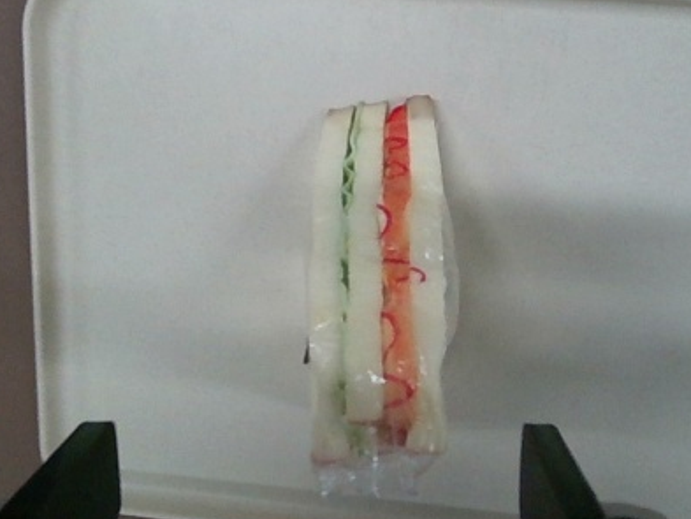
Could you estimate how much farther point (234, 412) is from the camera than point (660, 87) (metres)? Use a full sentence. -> Relative to the camera, point (234, 412) is deeper than point (660, 87) by 0.068 m.
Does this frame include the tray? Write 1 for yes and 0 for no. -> 1
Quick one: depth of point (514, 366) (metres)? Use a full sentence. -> Point (514, 366) is at a depth of 0.316 m.
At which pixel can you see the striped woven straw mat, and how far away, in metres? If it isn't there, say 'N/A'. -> N/A
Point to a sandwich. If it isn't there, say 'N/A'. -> (382, 282)
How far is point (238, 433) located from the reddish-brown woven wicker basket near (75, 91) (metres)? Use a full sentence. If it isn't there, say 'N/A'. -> N/A
